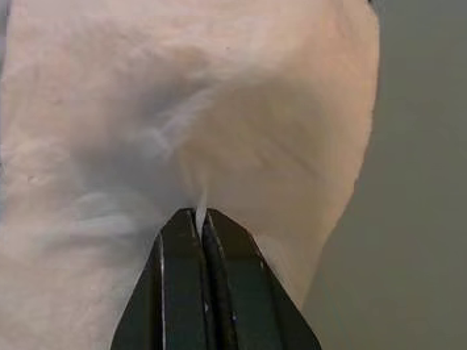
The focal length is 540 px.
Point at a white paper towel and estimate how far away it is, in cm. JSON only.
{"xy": [178, 76], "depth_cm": 11.0}
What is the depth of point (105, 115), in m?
0.115
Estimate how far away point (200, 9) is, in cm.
10.5
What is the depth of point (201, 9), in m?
0.105
